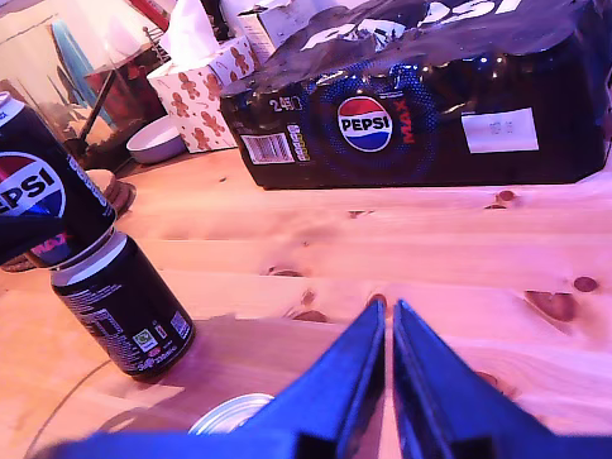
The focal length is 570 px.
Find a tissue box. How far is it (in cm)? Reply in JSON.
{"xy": [189, 90], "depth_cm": 76.7}
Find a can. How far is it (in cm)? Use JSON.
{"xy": [20, 172], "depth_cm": 36.8}
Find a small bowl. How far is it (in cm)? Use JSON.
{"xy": [158, 143], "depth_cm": 88.0}
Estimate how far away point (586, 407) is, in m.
0.314
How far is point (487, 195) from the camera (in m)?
0.507
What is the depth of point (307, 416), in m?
0.081
